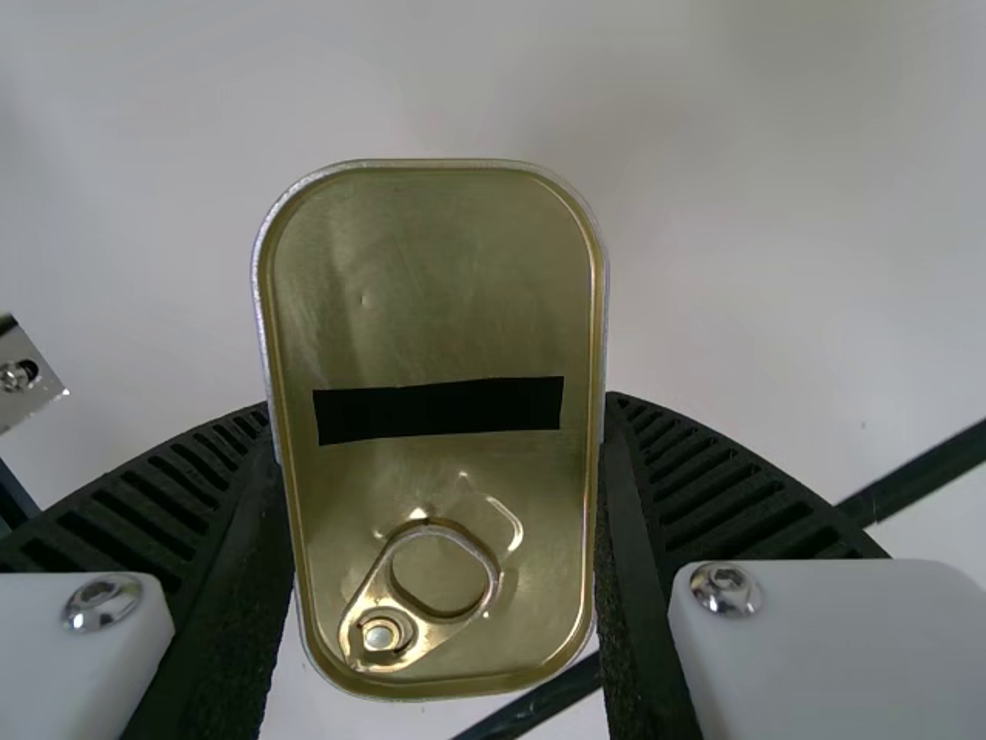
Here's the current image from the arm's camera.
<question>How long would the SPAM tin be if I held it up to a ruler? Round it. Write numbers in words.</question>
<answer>Nine centimetres</answer>
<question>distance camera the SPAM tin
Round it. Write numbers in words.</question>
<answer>Ten centimetres</answer>
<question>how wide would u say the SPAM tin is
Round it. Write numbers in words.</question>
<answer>Five centimetres</answer>
